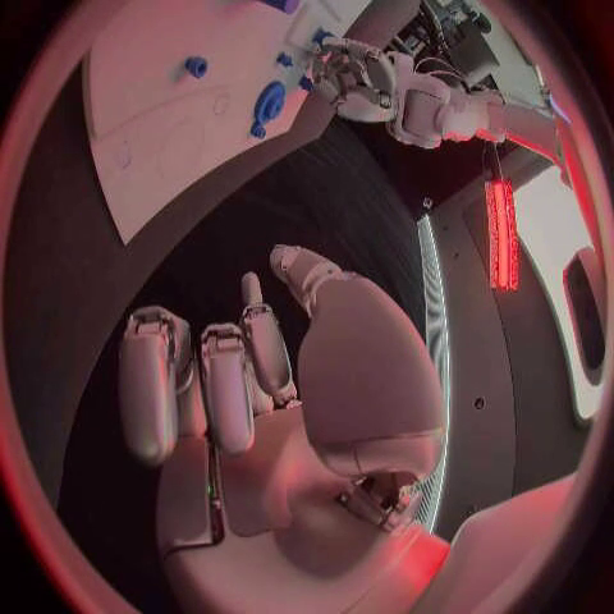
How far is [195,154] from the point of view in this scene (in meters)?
0.149

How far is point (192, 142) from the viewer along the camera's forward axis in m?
0.133

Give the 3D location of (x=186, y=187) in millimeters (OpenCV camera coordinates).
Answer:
(-152, -126, 173)

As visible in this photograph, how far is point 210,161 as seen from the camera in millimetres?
186

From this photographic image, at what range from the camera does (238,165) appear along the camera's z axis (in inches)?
10.95

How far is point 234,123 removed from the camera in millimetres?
170

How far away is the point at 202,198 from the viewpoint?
24.2 centimetres

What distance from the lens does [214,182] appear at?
244 millimetres

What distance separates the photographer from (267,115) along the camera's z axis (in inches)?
7.70

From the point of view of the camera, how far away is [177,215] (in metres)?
0.203

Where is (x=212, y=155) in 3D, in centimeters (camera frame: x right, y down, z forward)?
(-12.2, -16.6, 18.1)
